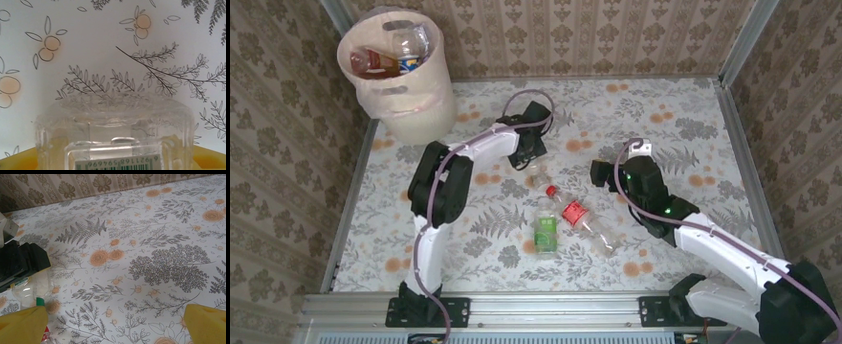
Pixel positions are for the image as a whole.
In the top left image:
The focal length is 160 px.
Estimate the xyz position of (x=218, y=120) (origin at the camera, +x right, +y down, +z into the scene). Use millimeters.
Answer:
(81, 27, 119)

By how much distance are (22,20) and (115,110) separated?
7.9cm

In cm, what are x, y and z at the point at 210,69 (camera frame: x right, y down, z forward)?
(7.2, -1.1, 11.6)

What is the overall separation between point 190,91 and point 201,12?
0.185 feet

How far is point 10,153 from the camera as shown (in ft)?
0.327

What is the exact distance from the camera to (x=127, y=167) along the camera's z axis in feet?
0.180

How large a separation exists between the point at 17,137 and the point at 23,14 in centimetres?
7.7

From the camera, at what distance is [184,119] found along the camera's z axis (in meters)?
0.113

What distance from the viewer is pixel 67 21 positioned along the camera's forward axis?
101 mm

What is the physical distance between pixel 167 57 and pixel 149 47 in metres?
0.015

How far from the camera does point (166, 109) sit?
0.110 m

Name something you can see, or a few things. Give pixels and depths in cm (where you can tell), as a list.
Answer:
- clear bottle (116, 124)
- flowered table (105, 43): 10.5 cm

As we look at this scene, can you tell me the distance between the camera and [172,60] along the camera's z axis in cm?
11.2

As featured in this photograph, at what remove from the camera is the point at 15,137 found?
0.100m

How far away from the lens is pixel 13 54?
9.8cm
